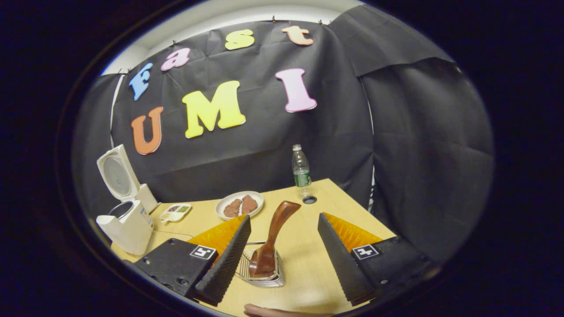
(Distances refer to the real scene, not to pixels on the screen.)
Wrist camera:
Prompt: Please estimate how far pixel (289, 122) lies from pixel (265, 164).
Response: Around 0.287 metres

Prompt: Which one is less deep in the scene, pixel (305, 248) or pixel (265, 164)?
Response: Pixel (305, 248)

Prompt: Compute the depth of pixel (359, 97) in camera coordinates.
Response: Around 0.707 metres

Prompt: Give the 3D distance separating pixel (305, 248) and pixel (217, 75).
Response: Around 0.996 metres

Prompt: Report the depth value at pixel (289, 122).
Response: Around 0.712 metres

